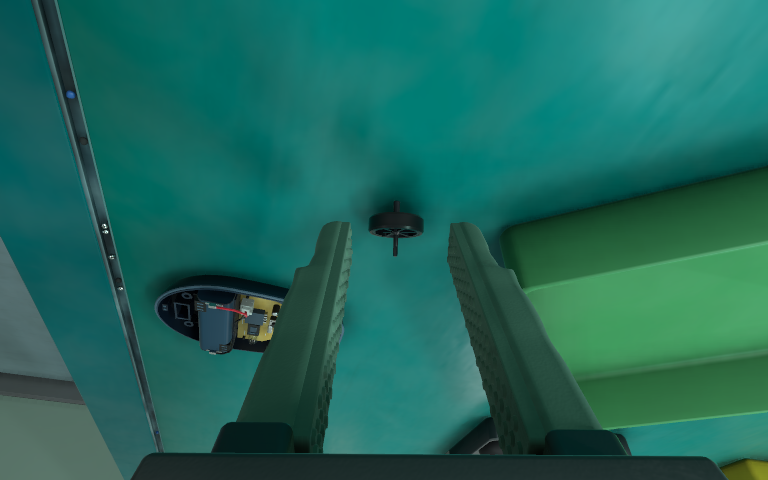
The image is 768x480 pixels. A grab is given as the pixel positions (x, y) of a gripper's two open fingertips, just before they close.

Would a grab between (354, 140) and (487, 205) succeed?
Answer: No

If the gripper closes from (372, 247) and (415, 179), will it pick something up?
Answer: Yes

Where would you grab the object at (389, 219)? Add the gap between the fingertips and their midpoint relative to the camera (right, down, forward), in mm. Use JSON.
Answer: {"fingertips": [[344, 218], [447, 216]], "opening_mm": 47, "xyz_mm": [6, -10, 193]}

